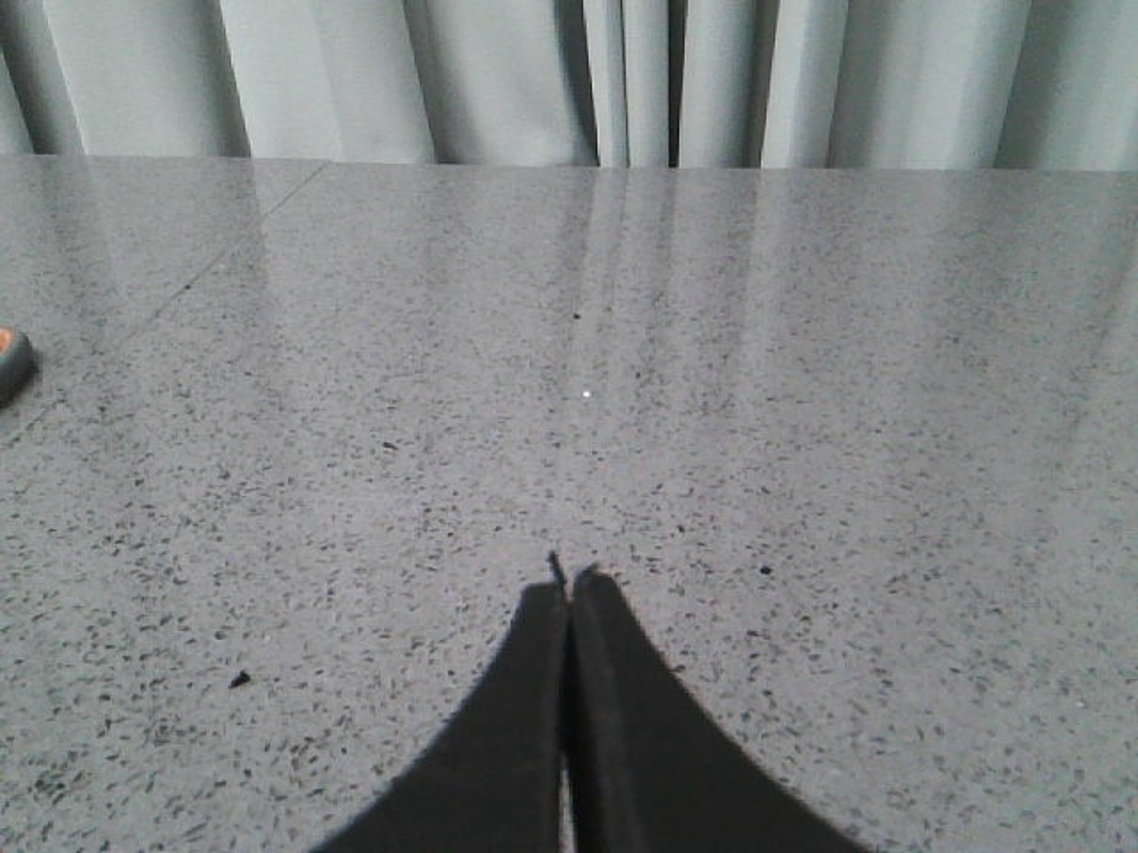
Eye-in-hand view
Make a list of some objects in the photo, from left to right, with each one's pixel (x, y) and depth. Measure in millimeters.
1. dark gray round object: [16, 359]; 324 mm
2. white curtain: [907, 84]; 599 mm

